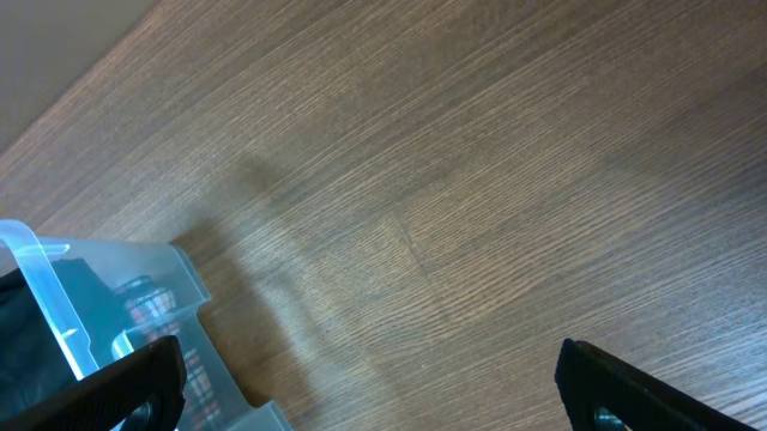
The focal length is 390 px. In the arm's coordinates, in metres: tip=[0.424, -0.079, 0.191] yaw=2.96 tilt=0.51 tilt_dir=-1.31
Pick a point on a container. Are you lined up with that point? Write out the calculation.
Container: at (121, 293)
Where the gripper would land: (444, 267)
Offset right in the image ~ -0.236 m
Offset up in the image ~ -0.021 m
Image right, in the arm's axes = (cos(yaw), sin(yaw)) = (cos(2.96), sin(2.96)) = (-0.984, 0.181)
Image up, in the arm's axes = (-sin(yaw), cos(yaw)) = (-0.181, -0.984)
Move = offset right * image right + offset up * image up = -0.236 * (-0.984, 0.181) + (-0.021) * (-0.181, -0.984) = (0.236, -0.022) m
New position = tip + move = (0.424, -0.079) + (0.236, -0.022) = (0.660, -0.101) m
Length of the move = sqrt(0.236**2 + (-0.022)**2) = 0.237 m
Lined up (within 0.02 m)? 0.237 >= 0.02, so no
